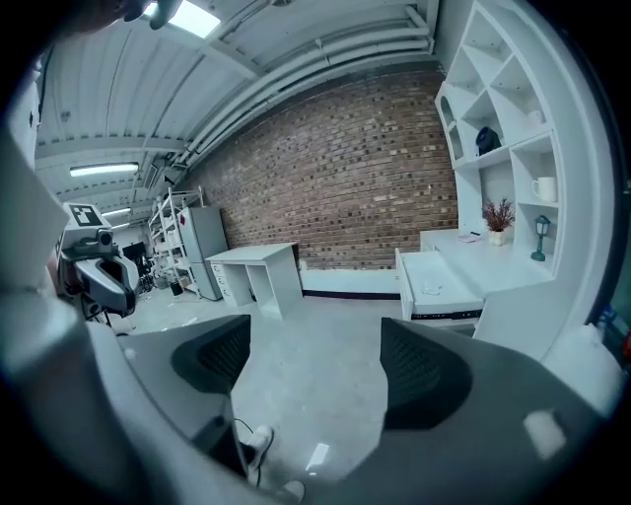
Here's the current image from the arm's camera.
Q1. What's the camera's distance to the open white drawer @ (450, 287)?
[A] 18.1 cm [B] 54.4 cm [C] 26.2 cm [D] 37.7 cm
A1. [B]

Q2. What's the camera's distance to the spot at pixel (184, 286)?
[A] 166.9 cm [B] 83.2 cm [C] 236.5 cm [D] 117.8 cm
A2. [C]

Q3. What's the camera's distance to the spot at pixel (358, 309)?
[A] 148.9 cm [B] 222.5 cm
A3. [A]

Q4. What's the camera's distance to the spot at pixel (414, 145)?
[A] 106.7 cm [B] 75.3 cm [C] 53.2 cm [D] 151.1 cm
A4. [A]

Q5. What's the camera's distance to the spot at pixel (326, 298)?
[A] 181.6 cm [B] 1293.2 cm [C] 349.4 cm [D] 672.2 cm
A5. [A]

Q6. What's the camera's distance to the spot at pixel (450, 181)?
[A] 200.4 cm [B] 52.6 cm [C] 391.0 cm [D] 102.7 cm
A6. [D]

